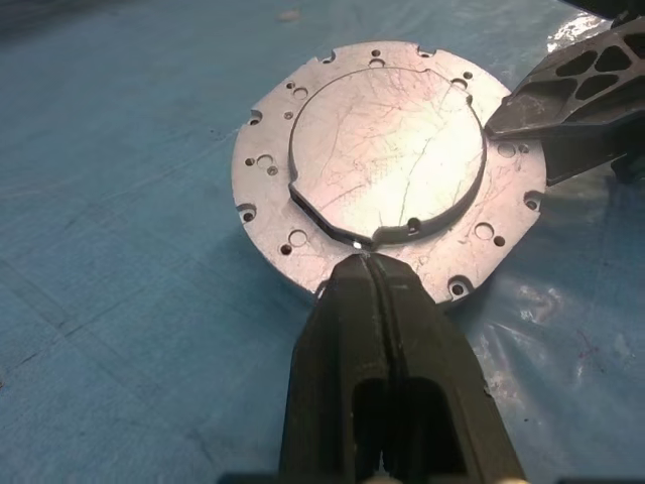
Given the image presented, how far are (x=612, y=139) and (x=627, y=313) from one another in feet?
0.182

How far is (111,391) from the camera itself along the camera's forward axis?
0.388ft

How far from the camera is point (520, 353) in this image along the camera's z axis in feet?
0.395

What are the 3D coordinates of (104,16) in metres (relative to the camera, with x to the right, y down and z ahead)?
(-0.199, -0.205, 0.354)

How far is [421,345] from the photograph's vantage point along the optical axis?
63 millimetres

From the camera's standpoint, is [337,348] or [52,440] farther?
[52,440]

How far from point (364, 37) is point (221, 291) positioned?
237mm

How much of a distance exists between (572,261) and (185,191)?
0.518ft

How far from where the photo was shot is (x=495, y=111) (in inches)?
4.87

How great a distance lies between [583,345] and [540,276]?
27 mm

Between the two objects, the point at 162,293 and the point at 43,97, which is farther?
the point at 43,97

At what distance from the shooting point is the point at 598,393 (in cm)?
11.0

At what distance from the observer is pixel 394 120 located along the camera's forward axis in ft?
0.401

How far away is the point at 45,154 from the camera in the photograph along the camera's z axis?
0.201m

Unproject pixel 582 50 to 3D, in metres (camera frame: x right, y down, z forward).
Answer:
(0.077, -0.058, 0.117)

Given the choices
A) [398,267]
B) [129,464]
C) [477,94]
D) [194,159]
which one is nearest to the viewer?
[398,267]

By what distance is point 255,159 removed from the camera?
4.92 inches

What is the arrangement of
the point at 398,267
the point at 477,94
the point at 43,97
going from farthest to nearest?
the point at 43,97 > the point at 477,94 > the point at 398,267

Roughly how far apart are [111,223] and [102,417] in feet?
0.267

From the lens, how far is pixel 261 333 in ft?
0.425

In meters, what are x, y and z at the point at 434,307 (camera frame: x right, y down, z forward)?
(0.021, 0.012, 0.075)

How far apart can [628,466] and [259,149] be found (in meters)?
0.131

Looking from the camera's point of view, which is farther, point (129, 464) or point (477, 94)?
point (477, 94)
